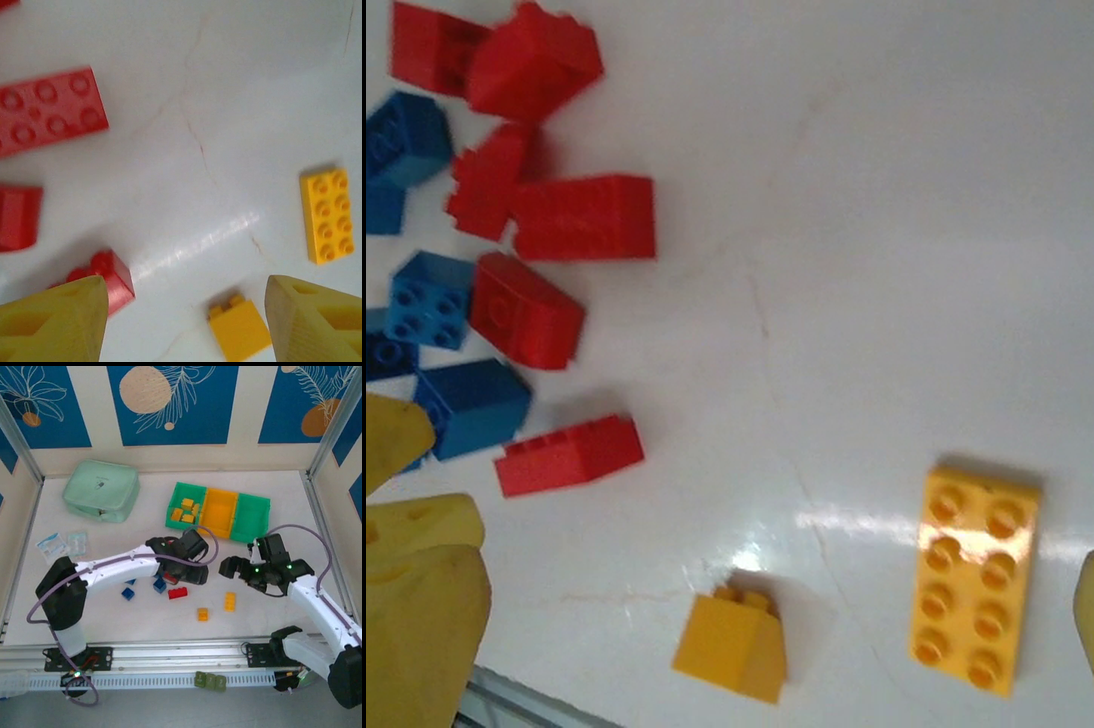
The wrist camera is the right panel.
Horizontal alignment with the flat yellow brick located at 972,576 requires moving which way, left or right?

Easy: right.

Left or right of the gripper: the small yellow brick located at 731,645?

My answer: left.

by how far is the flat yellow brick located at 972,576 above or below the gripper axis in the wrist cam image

A correction of 6.0cm down.

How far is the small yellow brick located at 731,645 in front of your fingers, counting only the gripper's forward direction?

Close to 7.7cm.

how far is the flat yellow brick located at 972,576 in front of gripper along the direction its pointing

Approximately 5.7cm.

